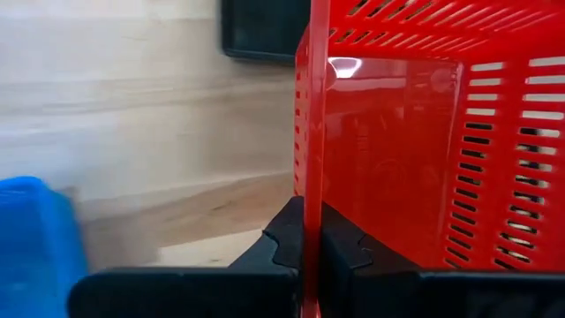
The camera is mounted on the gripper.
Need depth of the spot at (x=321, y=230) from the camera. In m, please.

0.078 m

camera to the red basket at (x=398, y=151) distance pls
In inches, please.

7.4 in

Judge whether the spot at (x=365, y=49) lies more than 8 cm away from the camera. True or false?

true

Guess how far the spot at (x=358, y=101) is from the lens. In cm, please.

17.7 cm

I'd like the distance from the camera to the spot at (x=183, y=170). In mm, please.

237 mm

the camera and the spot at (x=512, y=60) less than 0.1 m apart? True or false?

false

